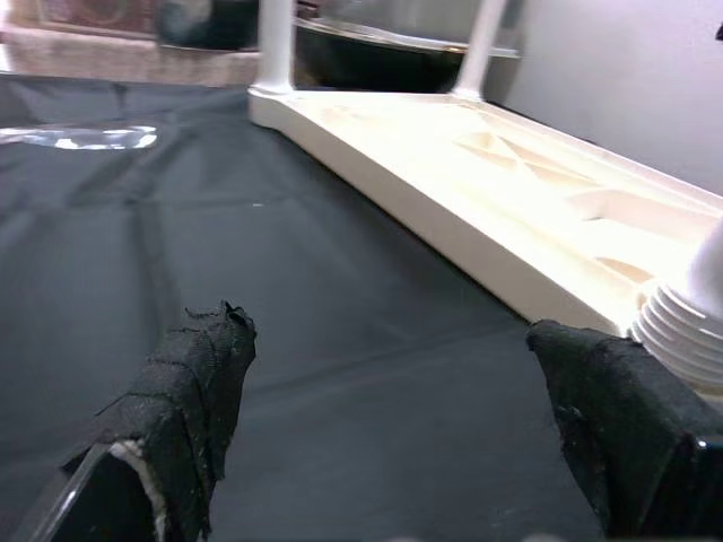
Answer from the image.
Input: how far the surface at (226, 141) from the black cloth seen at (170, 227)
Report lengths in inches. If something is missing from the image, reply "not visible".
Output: 7.7 inches
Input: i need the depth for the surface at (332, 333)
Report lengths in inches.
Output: 10.7 inches
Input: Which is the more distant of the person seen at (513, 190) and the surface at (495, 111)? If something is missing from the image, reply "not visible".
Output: not visible
